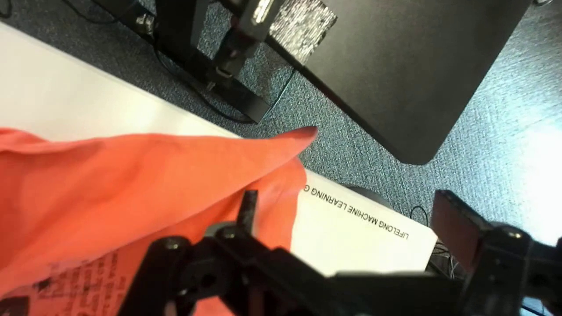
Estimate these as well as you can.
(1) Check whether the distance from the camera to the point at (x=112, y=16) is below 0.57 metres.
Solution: no
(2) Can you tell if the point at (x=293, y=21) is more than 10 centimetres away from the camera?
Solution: yes
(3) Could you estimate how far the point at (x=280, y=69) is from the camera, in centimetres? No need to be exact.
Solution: Roughly 108 centimetres from the viewpoint.
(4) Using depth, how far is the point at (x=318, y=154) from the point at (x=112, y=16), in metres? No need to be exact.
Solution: It comes to 0.75 metres.
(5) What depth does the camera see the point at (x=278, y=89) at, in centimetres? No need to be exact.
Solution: It's roughly 108 centimetres from the lens.
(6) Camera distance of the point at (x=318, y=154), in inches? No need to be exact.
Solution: The camera is 45 inches from the point at (x=318, y=154).
